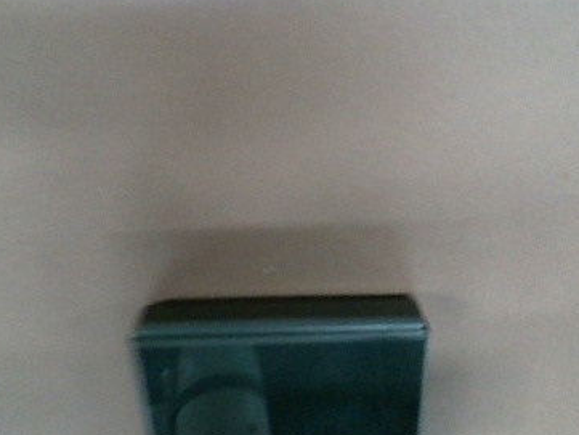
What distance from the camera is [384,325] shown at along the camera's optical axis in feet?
0.493

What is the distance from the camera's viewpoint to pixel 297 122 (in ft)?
0.477

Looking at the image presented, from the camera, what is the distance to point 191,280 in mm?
160

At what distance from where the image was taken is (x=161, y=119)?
5.70 inches

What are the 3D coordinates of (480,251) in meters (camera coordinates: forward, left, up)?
(0.157, -0.048, -0.009)

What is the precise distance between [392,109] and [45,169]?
8.4 centimetres

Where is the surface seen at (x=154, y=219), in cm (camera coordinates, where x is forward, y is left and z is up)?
(15.4, 3.4, 0.0)

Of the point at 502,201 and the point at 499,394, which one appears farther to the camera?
the point at 499,394

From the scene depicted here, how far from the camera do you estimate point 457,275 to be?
0.160 m

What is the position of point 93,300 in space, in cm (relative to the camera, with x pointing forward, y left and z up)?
(16.2, 5.2, -2.2)

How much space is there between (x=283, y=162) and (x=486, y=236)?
5.4 centimetres

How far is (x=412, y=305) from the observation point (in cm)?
15.8

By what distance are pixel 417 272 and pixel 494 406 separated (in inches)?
1.96

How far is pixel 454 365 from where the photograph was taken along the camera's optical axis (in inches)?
6.69

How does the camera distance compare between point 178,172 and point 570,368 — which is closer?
point 178,172

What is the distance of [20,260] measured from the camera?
0.518 feet

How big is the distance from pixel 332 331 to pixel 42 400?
0.089 meters

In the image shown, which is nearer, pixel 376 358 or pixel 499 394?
pixel 376 358

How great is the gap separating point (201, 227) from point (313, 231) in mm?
28

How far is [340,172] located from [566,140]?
0.053 meters

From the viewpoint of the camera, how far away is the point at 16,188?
5.93 inches
